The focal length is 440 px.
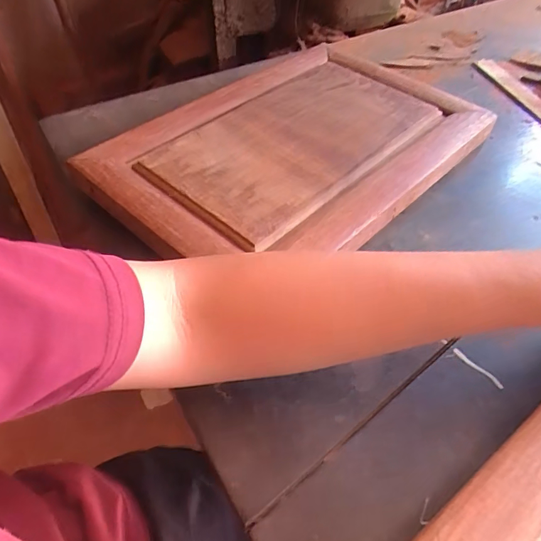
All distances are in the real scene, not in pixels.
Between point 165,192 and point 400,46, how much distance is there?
20.36 inches

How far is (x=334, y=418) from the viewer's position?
0.923ft

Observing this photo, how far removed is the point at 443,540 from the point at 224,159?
322mm

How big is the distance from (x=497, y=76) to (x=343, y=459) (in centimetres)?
60.0

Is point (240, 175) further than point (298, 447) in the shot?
Yes

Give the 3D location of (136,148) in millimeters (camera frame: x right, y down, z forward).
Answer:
(-127, -115, 419)

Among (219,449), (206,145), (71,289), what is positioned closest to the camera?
(71,289)

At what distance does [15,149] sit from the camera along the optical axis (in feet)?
3.313

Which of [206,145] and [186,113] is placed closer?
[206,145]

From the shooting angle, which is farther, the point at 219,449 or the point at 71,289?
the point at 219,449

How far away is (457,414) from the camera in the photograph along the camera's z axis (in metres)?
0.285

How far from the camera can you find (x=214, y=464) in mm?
261

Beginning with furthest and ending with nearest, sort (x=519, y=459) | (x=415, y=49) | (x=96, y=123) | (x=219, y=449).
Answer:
1. (x=415, y=49)
2. (x=96, y=123)
3. (x=219, y=449)
4. (x=519, y=459)

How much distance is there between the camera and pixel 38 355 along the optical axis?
0.614 ft

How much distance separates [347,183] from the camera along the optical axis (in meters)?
0.395

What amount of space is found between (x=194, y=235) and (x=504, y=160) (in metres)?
0.352

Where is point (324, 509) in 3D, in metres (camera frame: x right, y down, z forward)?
(0.030, 0.132, 0.245)

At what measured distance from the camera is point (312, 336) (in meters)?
0.242

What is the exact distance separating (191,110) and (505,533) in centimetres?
43.6

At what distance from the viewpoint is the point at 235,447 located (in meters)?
0.268

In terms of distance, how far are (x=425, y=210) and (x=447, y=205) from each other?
22 millimetres

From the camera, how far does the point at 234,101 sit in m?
0.478

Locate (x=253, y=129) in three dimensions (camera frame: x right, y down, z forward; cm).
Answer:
(-1.7, -13.9, 43.7)
